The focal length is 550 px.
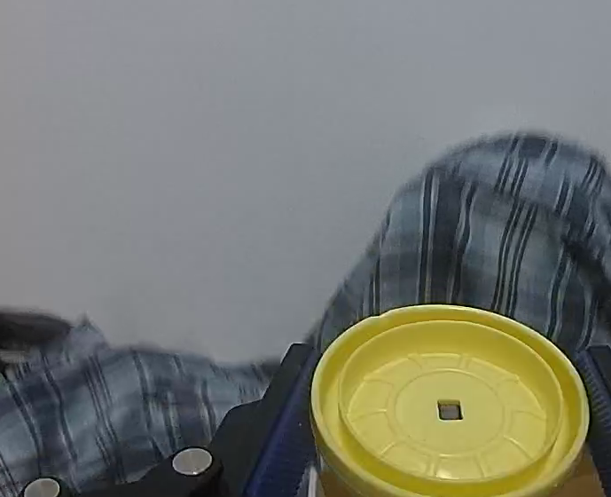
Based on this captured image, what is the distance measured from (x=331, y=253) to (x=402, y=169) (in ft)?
0.32

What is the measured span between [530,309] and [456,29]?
25.9 centimetres

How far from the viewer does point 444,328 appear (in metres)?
0.11

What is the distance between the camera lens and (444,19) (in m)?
0.44

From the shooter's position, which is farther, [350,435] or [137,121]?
[137,121]

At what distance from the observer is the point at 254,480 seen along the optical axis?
0.254 ft

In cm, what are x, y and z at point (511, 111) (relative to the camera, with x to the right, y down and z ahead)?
(18.1, -12.3, 45.1)

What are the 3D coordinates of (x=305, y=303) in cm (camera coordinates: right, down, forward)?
(-0.1, 5.0, 50.5)

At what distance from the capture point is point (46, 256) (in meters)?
0.51

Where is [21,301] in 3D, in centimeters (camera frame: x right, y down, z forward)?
(-30.8, 5.8, 52.5)

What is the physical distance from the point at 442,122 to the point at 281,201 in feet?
0.52

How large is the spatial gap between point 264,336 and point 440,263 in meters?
0.24

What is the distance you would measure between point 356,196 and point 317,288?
0.09m

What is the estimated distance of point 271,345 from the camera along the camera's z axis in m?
0.52

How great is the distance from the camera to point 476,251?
323 mm

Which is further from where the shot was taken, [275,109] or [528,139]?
[275,109]

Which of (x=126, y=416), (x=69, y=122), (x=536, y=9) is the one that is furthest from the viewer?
(x=69, y=122)

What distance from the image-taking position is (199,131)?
1.558 ft

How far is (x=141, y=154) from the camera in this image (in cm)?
48.3

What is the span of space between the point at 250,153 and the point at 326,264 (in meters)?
0.12

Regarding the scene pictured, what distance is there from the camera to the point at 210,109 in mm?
470

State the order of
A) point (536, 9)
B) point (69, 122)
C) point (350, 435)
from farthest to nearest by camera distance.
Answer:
point (69, 122) > point (536, 9) > point (350, 435)

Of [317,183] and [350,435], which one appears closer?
[350,435]
